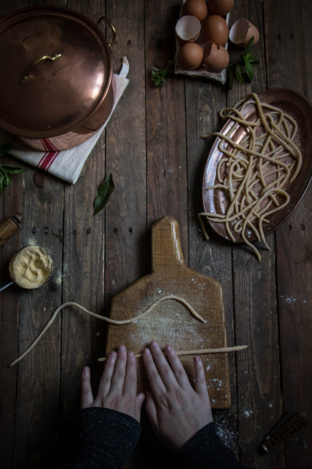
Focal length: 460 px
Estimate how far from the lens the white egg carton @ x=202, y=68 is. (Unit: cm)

81.8

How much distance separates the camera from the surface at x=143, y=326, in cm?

77.1

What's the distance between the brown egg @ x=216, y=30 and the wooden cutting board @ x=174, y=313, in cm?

48.6

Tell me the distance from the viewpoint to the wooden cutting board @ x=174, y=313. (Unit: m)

0.772

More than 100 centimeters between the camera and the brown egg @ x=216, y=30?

No

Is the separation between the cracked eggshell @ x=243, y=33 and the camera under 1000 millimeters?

Yes

